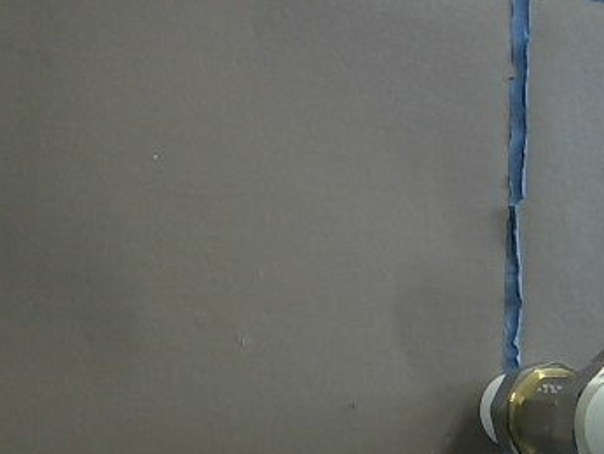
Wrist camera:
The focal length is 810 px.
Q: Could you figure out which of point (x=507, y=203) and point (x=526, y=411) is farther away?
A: Point (x=507, y=203)
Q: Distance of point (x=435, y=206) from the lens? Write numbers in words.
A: Thirty-five centimetres
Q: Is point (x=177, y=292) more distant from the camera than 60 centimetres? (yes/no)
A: No
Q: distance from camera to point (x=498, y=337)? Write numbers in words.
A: Thirty-four centimetres
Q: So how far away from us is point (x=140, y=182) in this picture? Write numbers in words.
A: Thirty-two centimetres
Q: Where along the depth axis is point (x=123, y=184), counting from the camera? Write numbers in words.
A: Thirty-two centimetres
